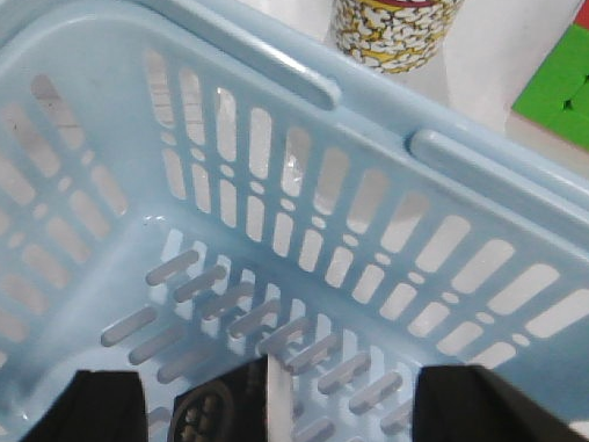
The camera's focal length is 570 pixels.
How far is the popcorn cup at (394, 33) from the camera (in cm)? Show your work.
Physical size ~ 8.1 cm
Opposite edges: (332, 33), (445, 33)
Size in pixels = 445 - 332 = 113 px
Distance from the camera = focal length * physical size / size in pixels = 570 * 8.1 / 113 = 40.9 cm
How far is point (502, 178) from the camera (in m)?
0.20
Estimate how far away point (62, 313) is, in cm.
35.7
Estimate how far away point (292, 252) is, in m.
0.34
